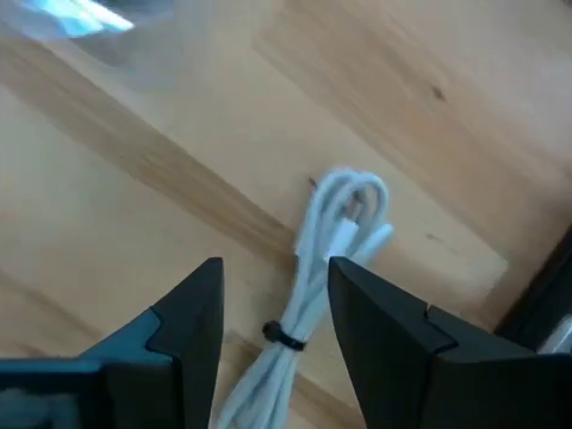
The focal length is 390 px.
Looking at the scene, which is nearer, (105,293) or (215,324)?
(215,324)

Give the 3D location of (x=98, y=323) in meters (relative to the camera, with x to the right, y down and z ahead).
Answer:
(-0.069, 0.040, 0.138)

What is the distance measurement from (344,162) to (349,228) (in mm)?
28

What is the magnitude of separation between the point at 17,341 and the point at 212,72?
12.1cm

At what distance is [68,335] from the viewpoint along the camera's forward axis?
13.6 cm

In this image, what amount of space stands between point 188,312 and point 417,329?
0.133 ft

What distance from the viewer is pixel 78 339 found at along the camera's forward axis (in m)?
0.137

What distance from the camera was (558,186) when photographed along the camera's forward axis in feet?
0.589

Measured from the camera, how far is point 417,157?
164 millimetres

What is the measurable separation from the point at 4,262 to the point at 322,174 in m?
0.120

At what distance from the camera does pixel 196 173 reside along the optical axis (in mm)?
140

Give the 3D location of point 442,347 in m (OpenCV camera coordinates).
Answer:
(0.024, 0.021, 0.063)

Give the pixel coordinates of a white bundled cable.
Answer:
[337, 227]

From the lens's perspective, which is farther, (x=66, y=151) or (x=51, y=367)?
(x=66, y=151)

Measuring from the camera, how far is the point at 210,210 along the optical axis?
14.3 centimetres

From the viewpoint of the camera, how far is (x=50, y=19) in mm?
124

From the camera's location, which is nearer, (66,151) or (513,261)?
(66,151)

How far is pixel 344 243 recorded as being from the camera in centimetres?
14.5
